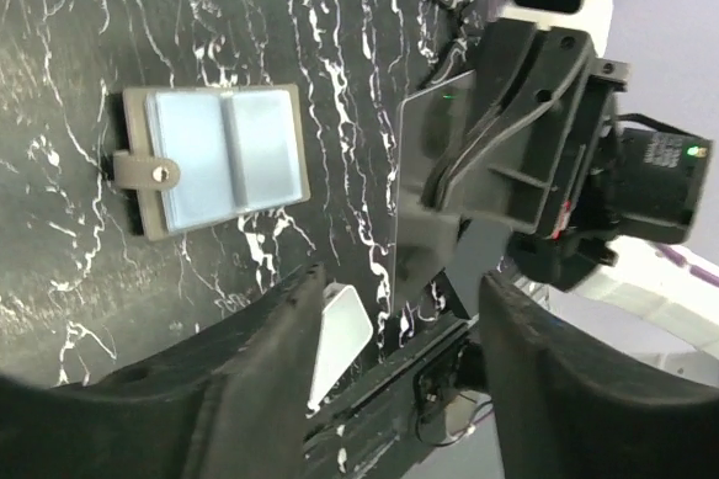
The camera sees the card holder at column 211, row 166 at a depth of 15.6 in.
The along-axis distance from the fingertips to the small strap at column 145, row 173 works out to 6.1 in.
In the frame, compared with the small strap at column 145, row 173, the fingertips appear lower.
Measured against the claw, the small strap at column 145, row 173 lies left.
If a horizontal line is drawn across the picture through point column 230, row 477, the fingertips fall above it.
